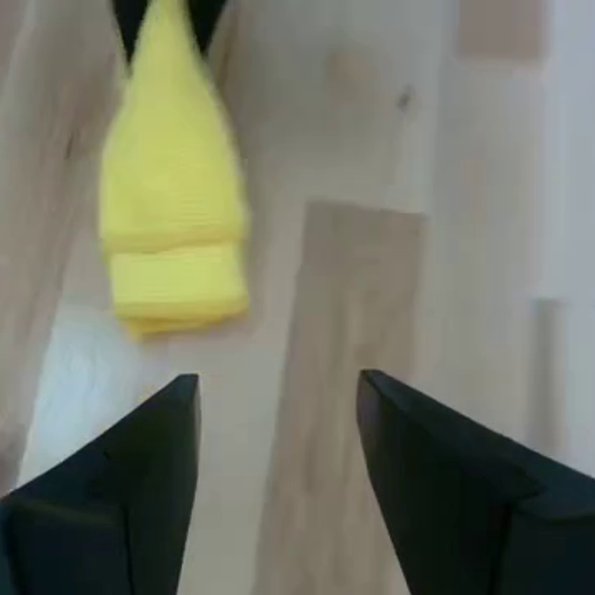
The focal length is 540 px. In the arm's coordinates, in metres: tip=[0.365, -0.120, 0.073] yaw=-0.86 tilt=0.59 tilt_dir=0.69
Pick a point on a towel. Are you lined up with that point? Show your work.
Towel: pixel (172, 197)
Where the gripper would land: (253, 413)
Offset right in the picture ≈ -0.027 m
Offset up in the picture ≈ 0.065 m
Picture right, in the arm's axes = (cos(yaw), sin(yaw)) = (cos(-0.86), sin(-0.86)) = (0.652, -0.758)
Picture up, in the arm's axes = (-sin(yaw), cos(yaw)) = (0.758, 0.652)
Move = offset right * picture right + offset up * picture up = -0.027 * (0.652, -0.758) + 0.065 * (0.758, 0.652) = (0.032, 0.063) m
New position = tip + move = (0.365, -0.120) + (0.032, 0.063) = (0.397, -0.057) m
Distance to move = sqrt(0.032^2 + 0.063^2) = 0.071 m
Lined up (within 0.02 m)? 0.071 >= 0.02, so no
